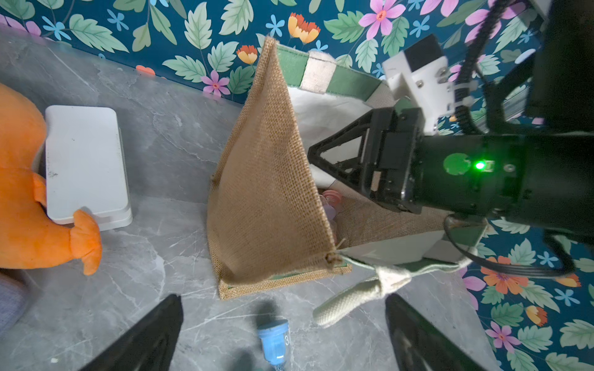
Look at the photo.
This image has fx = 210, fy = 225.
The gap between the jaw tips and the white box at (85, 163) is about 27.9 centimetres.
